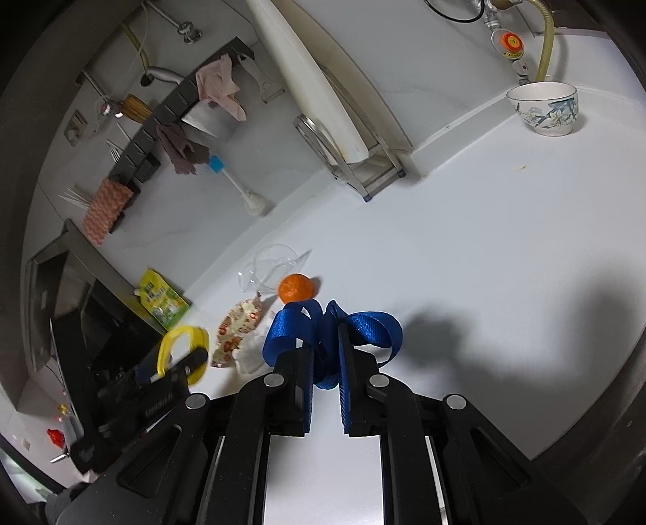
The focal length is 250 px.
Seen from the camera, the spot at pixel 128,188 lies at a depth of 44.4 cm.
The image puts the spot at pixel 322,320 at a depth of 12.4 cm.
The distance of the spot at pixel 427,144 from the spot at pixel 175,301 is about 72.1 cm.
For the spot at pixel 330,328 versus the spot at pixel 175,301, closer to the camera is the spot at pixel 330,328.
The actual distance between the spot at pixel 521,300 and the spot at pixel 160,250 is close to 74.4 cm.
